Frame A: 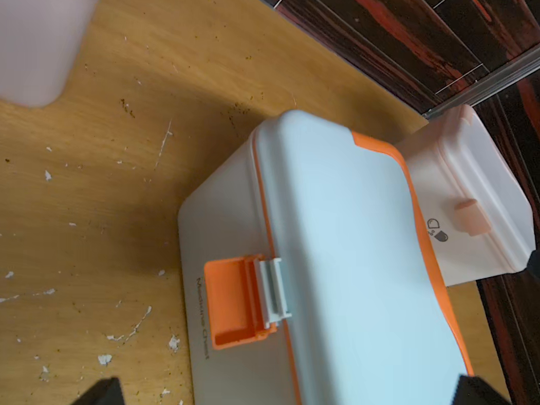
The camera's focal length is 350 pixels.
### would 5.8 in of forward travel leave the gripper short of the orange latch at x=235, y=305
no

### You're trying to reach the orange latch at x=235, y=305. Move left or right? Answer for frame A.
left

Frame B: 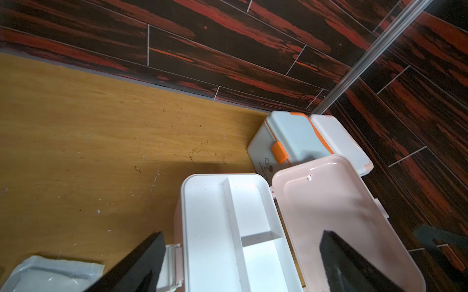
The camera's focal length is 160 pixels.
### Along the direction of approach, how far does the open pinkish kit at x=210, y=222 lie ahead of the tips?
around 4.3 in

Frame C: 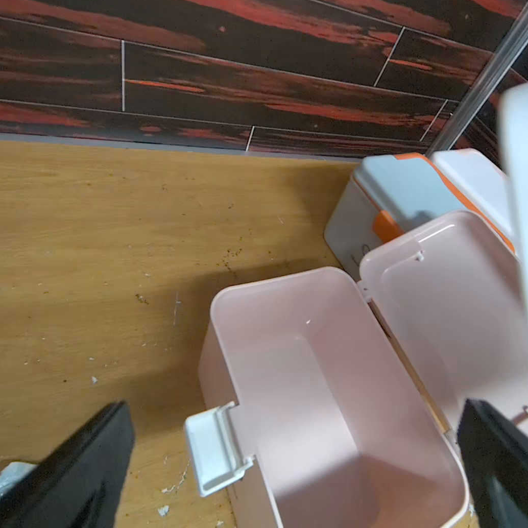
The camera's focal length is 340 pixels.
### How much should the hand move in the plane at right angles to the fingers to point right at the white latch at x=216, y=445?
2.0 in left, 5.9 in down

